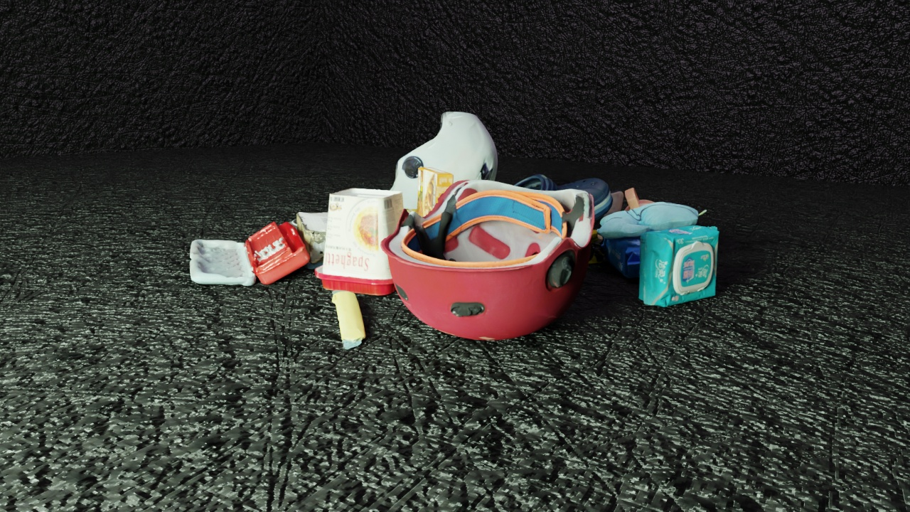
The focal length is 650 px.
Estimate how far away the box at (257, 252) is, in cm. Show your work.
Edges: (189, 272), (305, 245)
Real size parallel to the image plane ~ 16.8 cm
Size in pixels = sqrt((305 - 189)**2 + (272 - 245)**2) = 119 px
Depth = focal length * real size / size in pixels = 650 * 16.8 / 119 = 91.8 cm
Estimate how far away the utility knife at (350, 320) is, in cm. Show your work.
Edges: (342, 290), (356, 346)
Real size parallel to the image plane ~ 6.4 cm
Size in pixels = sqrt((356 - 342)**2 + (346 - 290)**2) = 58 px
Depth = focal length * real size / size in pixels = 650 * 6.4 / 58 = 71.7 cm
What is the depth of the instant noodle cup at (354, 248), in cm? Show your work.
Edges: (365, 188), (353, 292)
Real size parallel to the image plane ~ 13.8 cm
Size in pixels = sqrt((365 - 353)**2 + (292 - 188)**2) = 105 px
Depth = focal length * real size / size in pixels = 650 * 13.8 / 105 = 85.4 cm
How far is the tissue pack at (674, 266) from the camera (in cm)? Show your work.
Edges: (678, 227), (678, 303)
Real size parallel to the image plane ~ 9.9 cm
Size in pixels = 303 - 227 = 76 px
Depth = focal length * real size / size in pixels = 650 * 9.9 / 76 = 84.7 cm
